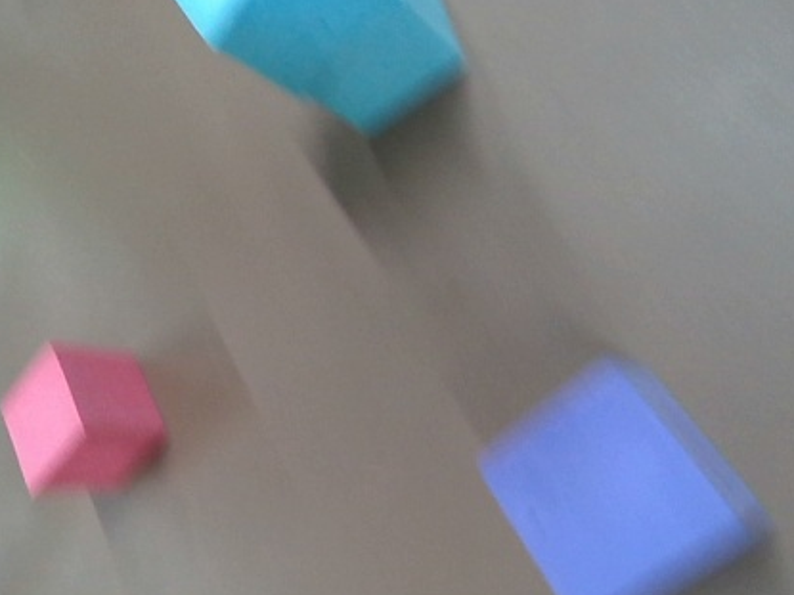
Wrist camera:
**Question:** In Hebrew reading order, which of the sky-blue foam cube located at (322, 0) or the block located at (85, 425) would be read last?
**Answer:** the block

**Question:** If I stand where the camera is, which way do I move my hand to go from the sky-blue foam cube located at (322, 0) to the block located at (85, 425), left or right?
**Answer:** left

